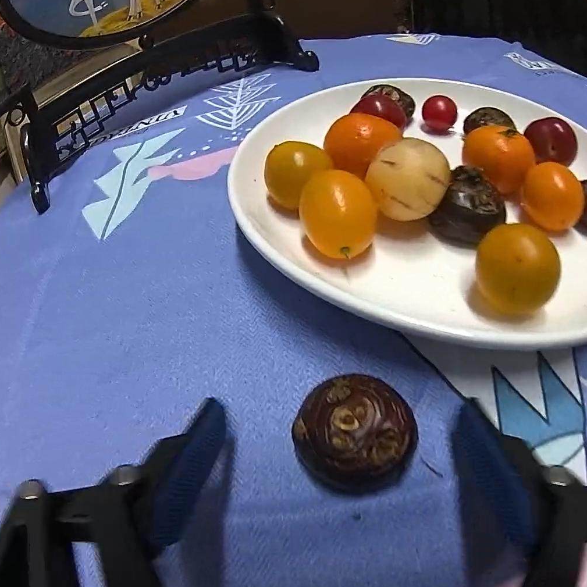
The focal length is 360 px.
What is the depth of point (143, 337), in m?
0.158
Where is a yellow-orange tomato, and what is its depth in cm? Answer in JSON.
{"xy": [550, 192], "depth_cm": 15.2}
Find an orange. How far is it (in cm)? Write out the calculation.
Pixel: (337, 205)
Opposite edges: (299, 209), (376, 219)
Span in pixels = sqrt((376 - 299)**2 + (219 - 209)**2) = 78 px
Physical span ~ 3.3 cm
Distance = focal length * physical span / span in pixels = 360 * 3.3 / 78 = 15.2 cm
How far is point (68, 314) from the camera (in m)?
0.173
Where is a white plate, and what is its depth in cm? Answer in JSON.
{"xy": [411, 284], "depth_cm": 15.4}
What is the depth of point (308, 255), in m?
0.162
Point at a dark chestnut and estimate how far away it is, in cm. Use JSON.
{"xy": [469, 207], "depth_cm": 15.2}
